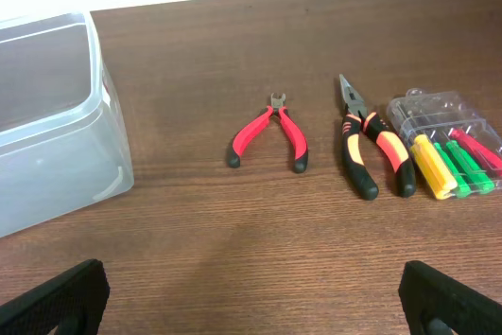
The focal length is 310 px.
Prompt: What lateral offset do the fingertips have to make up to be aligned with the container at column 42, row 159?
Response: 13.9 centimeters to the left

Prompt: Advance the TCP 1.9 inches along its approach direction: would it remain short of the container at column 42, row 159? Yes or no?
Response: Yes

